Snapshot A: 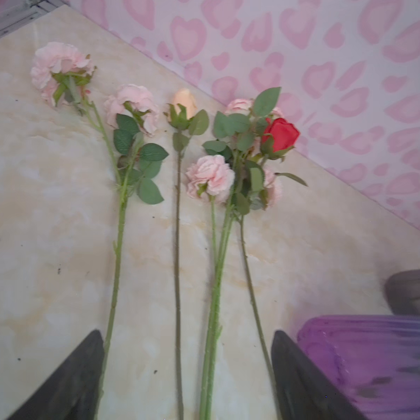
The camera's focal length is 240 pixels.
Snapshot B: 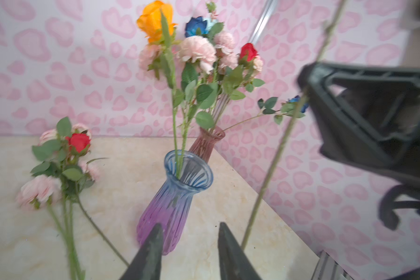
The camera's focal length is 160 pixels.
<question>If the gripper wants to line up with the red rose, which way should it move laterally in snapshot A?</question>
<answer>right</answer>
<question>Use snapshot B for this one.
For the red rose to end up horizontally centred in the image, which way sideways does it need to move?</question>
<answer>right</answer>
